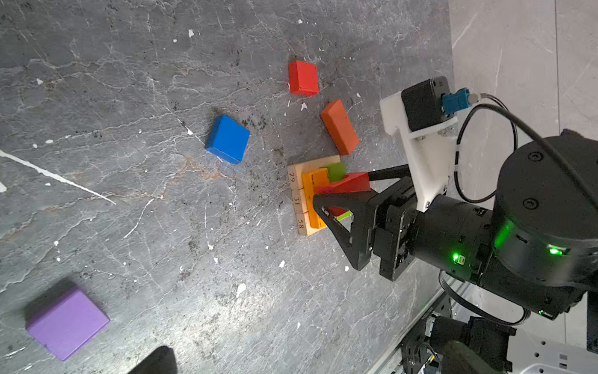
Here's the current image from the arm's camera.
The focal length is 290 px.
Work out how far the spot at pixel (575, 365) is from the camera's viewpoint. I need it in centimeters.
34.4 centimetres.
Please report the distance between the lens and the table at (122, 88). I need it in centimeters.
21.6 centimetres.
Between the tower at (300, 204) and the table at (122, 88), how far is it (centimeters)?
18.2 centimetres.
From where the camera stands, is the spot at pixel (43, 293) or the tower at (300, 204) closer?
The spot at pixel (43, 293).
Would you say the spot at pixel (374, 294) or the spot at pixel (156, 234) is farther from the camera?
The spot at pixel (374, 294).
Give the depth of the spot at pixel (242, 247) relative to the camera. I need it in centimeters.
27.6 centimetres.
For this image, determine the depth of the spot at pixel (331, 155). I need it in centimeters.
36.6 centimetres.
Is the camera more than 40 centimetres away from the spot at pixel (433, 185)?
No.
